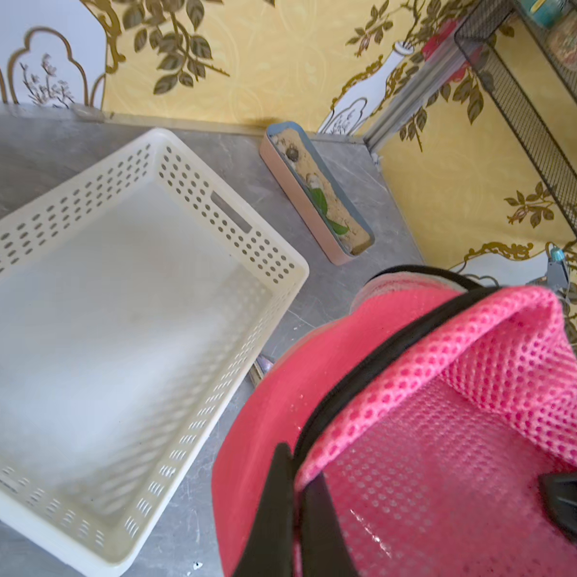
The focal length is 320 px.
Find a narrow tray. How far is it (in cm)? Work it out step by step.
Location: (344, 255)
Edge pixels: (270, 125), (357, 256)
Apparent size = √((357 - 270)² + (256 - 125)²) = 157 px
Physical size ≈ 26.6 cm
Depth = focal length · physical size / apparent size = 320 · 26.6 / 157 = 54.2 cm
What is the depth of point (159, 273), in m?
0.411
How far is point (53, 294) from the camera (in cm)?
34.5
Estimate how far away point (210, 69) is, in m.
0.497
